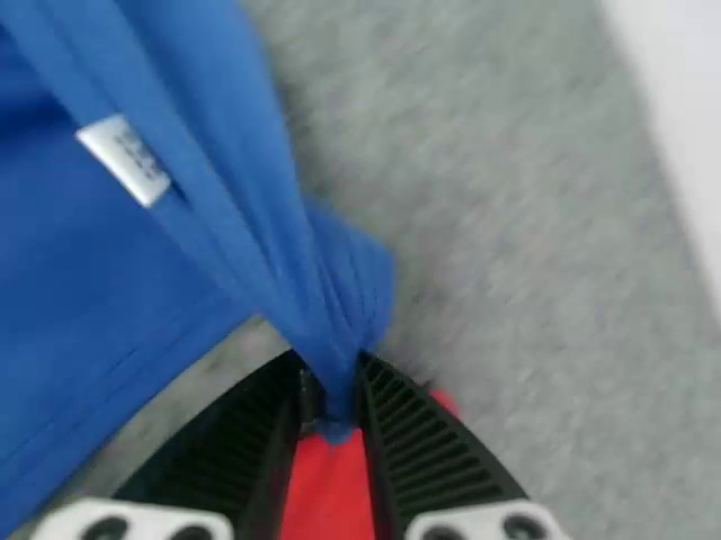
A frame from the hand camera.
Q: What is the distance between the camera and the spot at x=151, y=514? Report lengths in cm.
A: 6.9
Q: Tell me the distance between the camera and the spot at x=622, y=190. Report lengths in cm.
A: 33.1
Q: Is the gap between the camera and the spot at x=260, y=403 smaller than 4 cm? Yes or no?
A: no
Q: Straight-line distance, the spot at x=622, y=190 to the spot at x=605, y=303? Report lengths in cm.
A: 7.4
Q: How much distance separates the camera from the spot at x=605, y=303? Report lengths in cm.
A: 33.2
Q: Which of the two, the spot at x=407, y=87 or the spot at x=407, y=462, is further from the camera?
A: spot at x=407, y=87
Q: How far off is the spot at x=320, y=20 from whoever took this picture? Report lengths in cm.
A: 21.3
